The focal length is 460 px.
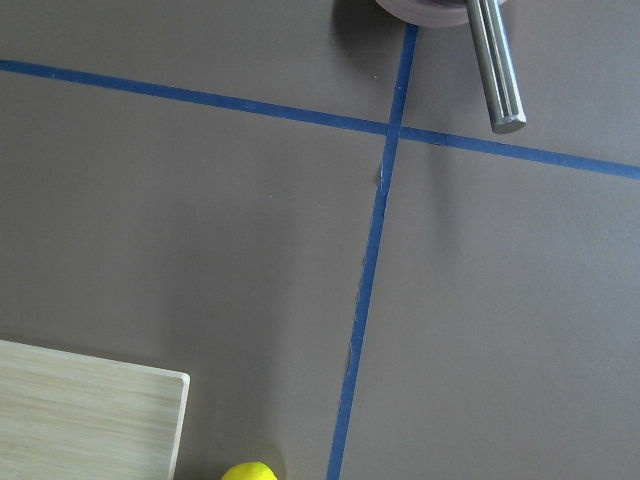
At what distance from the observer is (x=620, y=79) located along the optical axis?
385 millimetres

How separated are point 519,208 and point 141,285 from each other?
1.041 ft

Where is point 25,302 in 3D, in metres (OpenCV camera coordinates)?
(-0.244, 0.053, 0.380)

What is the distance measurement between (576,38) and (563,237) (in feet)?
0.552

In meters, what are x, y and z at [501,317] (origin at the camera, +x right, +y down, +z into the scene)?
(0.147, 0.064, 0.377)

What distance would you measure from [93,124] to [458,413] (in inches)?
15.11

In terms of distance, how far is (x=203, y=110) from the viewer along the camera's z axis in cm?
38.7

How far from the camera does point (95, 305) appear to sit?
0.379m

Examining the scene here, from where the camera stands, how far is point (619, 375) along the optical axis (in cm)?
37.4

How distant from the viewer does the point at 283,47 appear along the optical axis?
0.389 m

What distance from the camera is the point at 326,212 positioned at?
0.382 meters

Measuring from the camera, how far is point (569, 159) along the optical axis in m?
0.383

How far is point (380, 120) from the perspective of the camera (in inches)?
15.16

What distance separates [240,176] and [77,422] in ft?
0.765

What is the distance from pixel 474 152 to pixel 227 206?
0.209m

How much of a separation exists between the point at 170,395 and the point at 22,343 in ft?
0.434

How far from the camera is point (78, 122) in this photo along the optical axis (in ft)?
1.271

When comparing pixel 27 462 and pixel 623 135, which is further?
pixel 623 135

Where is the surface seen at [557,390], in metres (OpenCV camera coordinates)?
(0.191, 0.123, 0.374)
